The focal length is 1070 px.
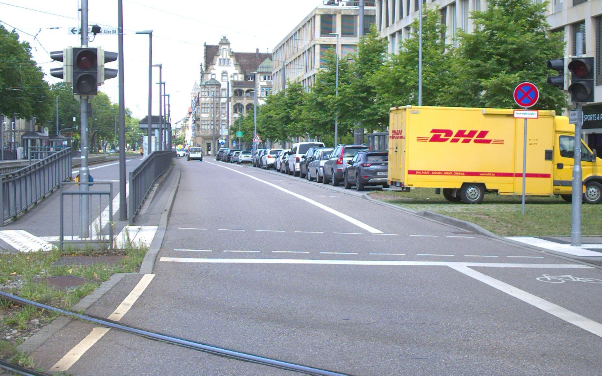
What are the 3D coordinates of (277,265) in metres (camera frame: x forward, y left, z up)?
(12.24, 0.24, -0.92)

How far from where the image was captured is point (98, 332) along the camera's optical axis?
8055mm

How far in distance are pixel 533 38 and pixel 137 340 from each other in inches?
1170

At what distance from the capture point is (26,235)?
15891mm

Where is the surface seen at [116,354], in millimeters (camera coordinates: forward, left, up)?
(7318, 1243, -1152)

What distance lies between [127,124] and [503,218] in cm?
742

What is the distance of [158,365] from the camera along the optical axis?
6.97 metres

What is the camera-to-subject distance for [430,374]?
6849mm

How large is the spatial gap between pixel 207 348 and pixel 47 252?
265 inches

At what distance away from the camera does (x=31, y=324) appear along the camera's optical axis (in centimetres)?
841

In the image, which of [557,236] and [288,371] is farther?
[557,236]

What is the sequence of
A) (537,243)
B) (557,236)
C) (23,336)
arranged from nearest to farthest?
(23,336) → (537,243) → (557,236)

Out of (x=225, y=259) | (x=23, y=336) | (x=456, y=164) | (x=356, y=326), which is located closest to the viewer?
(x=23, y=336)

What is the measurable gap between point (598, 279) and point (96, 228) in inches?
323

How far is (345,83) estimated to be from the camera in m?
64.6

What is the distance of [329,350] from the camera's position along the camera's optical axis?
24.6ft

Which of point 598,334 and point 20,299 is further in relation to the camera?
point 20,299

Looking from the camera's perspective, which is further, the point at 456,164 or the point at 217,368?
the point at 456,164

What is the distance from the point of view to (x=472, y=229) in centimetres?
1891

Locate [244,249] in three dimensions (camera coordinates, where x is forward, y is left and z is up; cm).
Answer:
(1398, 71, -84)

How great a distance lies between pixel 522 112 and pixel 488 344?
941 inches

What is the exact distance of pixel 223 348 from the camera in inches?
300

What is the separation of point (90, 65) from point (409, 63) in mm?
32486
